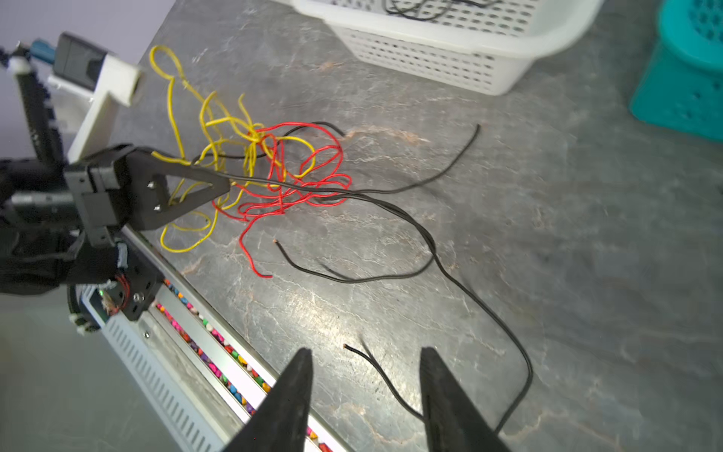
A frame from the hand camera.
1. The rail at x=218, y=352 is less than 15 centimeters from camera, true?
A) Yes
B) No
B) No
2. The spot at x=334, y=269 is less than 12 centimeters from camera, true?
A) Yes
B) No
B) No
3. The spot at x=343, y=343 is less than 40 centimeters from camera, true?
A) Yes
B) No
A) Yes
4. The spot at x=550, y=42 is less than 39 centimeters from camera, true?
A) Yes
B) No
A) Yes
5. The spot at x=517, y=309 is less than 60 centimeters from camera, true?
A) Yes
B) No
A) Yes
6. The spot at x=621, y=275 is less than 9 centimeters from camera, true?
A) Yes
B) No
B) No
